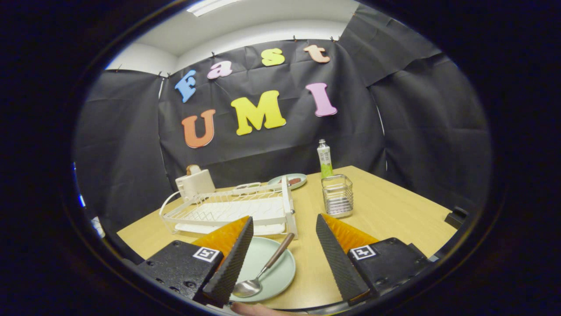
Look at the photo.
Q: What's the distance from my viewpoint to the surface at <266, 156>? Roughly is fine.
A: 36 inches
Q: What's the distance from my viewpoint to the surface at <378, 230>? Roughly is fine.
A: 8 inches
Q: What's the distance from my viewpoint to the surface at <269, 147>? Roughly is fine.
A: 36 inches
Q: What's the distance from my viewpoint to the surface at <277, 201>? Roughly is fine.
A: 19 inches
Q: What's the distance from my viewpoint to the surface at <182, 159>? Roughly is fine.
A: 36 inches
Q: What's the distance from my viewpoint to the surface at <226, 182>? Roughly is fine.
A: 37 inches
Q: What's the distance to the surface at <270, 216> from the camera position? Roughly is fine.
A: 14 inches
